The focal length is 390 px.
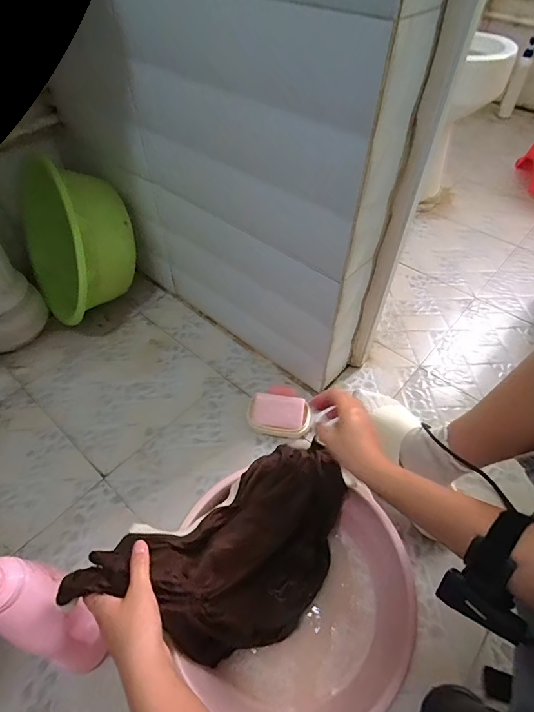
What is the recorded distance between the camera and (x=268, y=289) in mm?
742

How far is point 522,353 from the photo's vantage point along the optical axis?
91.9cm

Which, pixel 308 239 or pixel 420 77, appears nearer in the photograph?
pixel 420 77

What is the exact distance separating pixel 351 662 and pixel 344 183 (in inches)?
24.32

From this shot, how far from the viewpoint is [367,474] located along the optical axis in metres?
0.441

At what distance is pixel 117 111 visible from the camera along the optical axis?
735 millimetres

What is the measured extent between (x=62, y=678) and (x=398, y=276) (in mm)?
1106

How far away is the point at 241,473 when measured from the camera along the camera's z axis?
57.1 cm

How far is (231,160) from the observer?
0.607m

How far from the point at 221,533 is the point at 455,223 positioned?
4.295 ft

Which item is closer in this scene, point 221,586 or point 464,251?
point 221,586

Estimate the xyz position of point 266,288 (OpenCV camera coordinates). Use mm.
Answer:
(-1, -128, 744)

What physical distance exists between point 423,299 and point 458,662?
2.573ft

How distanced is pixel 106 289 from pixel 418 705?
0.859 metres

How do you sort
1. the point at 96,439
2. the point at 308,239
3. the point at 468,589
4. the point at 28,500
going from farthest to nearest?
the point at 96,439, the point at 28,500, the point at 308,239, the point at 468,589

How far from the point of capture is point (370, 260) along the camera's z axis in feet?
2.111

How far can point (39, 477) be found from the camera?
0.709m

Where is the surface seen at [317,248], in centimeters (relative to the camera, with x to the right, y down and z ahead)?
(7.5, -16.0, 58.4)

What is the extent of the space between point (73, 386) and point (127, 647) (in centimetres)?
61.8

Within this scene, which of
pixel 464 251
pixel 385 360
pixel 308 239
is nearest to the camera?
pixel 308 239

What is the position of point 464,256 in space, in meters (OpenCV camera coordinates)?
(0.605, -0.306, 1.204)

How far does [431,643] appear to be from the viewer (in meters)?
0.547
